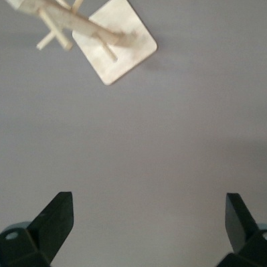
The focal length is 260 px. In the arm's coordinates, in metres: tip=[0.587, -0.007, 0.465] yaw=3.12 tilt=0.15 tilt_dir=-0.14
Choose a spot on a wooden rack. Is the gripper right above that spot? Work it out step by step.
Wooden rack: at (93, 29)
Spot straight below the gripper: (191, 121)
Gap right in the image ~ -0.172 m
Gap up in the image ~ 0.191 m
Image right, in the arm's axes = (cos(yaw), sin(yaw)) = (cos(3.12), sin(3.12)) = (-1.000, 0.022)
Image up, in the arm's axes = (-sin(yaw), cos(yaw)) = (-0.022, -1.000)
Move = gap right * image right + gap up * image up = -0.172 * (-1.000, 0.022) + 0.191 * (-0.022, -1.000) = (0.168, -0.195) m
Target = tip + move = (0.587, -0.007) + (0.168, -0.195) = (0.755, -0.202) m
Length of the move = sqrt(0.168**2 + (-0.195)**2) = 0.257 m
Lined up (within 0.02 m)? 0.257 >= 0.02, so no
